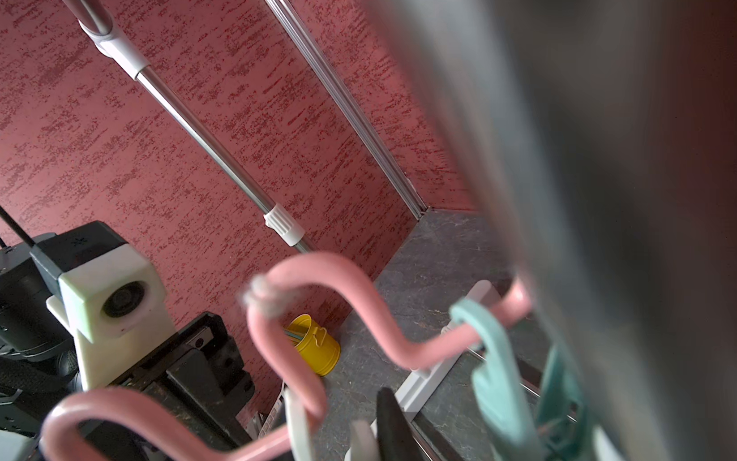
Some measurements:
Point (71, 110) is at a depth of 53.3 cm.
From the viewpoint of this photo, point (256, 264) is 75.0 cm away.
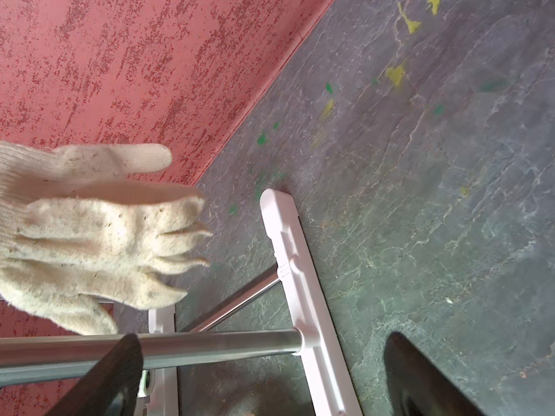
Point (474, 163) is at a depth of 29.5 cm.
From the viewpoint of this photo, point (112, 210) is 22.7 cm away.
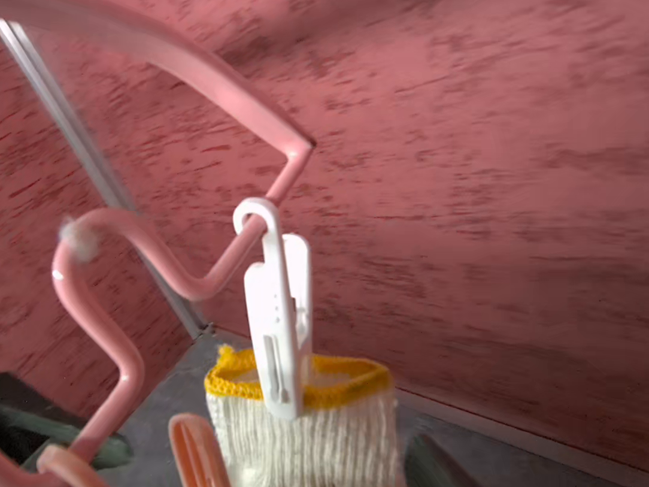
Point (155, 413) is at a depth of 73.3 cm.
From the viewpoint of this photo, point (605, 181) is 32.2 cm away.
